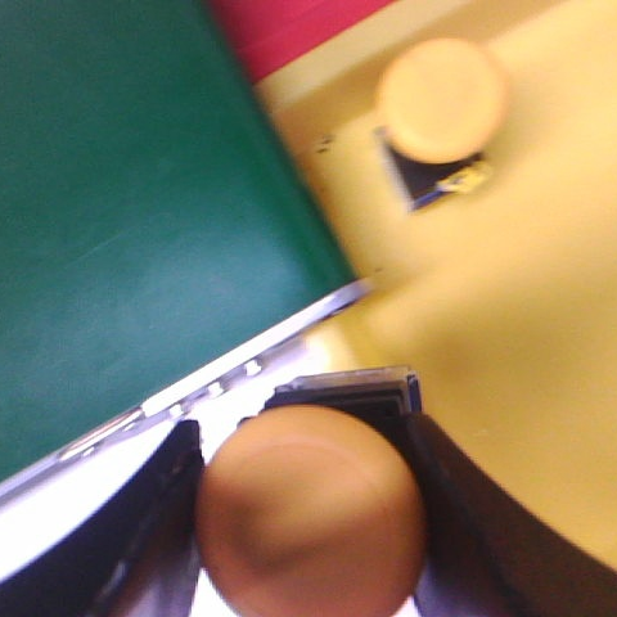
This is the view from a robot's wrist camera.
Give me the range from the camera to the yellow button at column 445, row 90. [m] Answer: 0.194 m
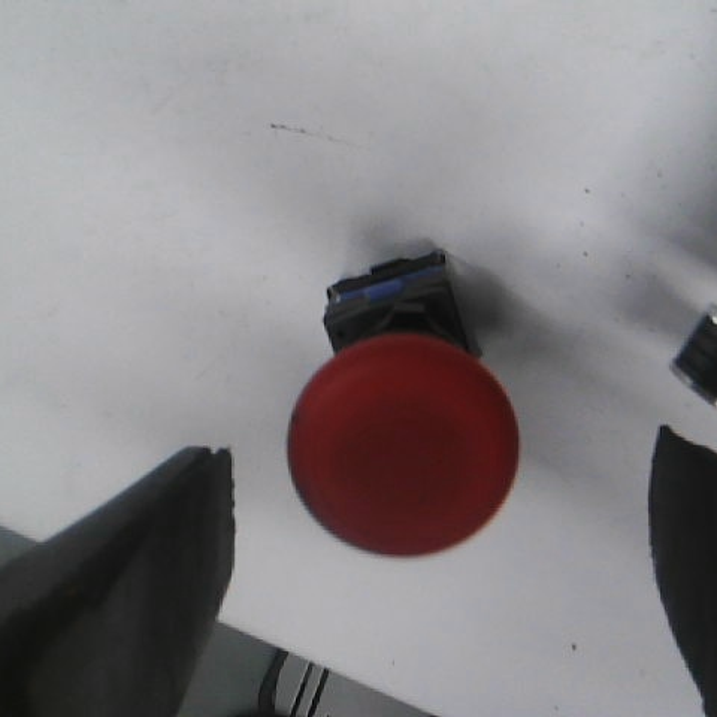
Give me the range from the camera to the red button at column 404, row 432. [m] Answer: 0.119 m
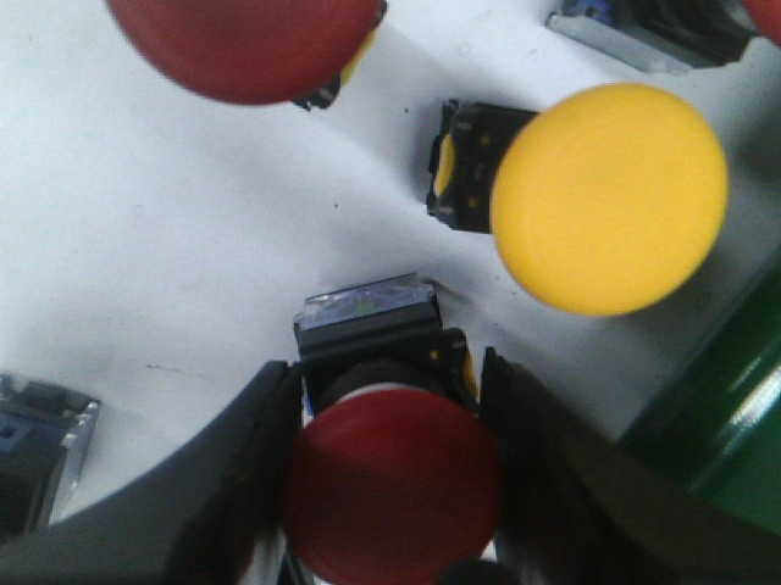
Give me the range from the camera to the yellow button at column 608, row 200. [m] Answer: 0.094 m
